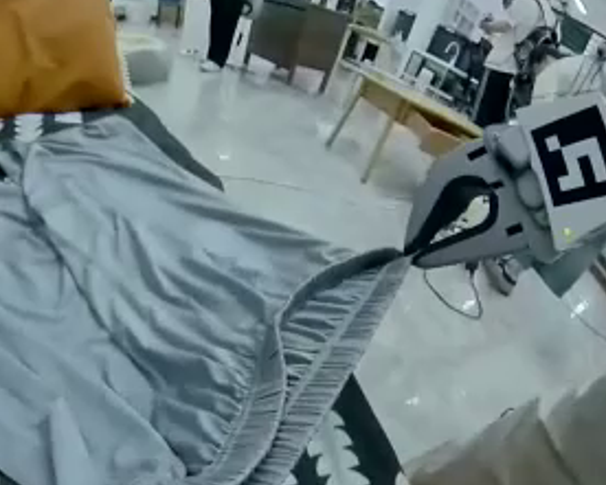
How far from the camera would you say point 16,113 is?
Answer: 0.439 metres.
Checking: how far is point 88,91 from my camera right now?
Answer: 0.544 metres.
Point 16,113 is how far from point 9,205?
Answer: 0.274 metres.
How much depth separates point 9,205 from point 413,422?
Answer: 0.644 metres.
